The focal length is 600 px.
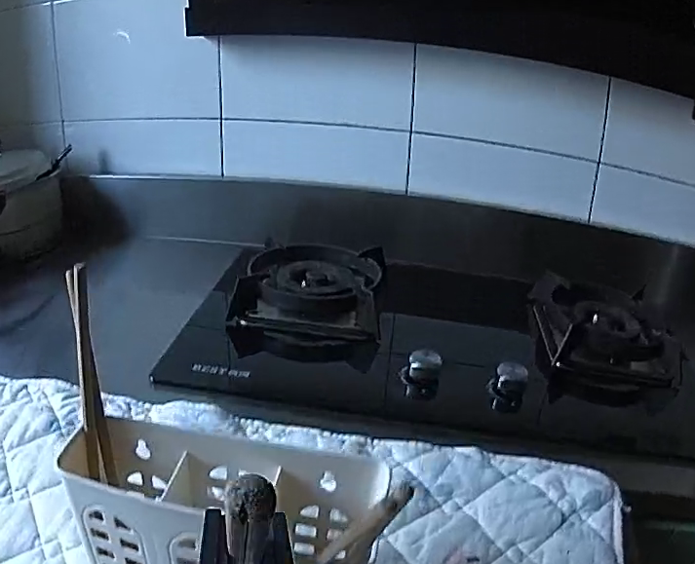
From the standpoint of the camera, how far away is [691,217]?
96.3 cm

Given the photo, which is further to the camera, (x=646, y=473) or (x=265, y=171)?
(x=265, y=171)

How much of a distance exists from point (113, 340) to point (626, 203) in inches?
34.07

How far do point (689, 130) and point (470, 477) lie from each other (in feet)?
2.502

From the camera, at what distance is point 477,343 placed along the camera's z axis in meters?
0.814

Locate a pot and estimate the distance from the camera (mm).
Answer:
[15,205], 909 mm

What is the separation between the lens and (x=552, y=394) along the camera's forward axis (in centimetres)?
71.4

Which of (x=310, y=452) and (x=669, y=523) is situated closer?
(x=310, y=452)

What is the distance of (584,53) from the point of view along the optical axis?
2.722ft

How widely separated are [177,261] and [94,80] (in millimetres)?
393

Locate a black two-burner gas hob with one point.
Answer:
(444, 331)

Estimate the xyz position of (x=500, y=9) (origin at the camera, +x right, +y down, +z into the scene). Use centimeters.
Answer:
(24.3, -41.5, 82.6)

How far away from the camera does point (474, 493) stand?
1.691 feet

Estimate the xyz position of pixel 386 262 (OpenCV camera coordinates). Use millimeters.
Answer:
(68, -34, 1041)

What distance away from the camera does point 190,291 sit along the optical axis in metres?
0.892

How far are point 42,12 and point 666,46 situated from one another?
108.1 centimetres

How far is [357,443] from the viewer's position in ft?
1.856

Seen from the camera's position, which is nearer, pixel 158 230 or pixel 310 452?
pixel 310 452

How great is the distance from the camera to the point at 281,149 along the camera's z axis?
103.2 cm
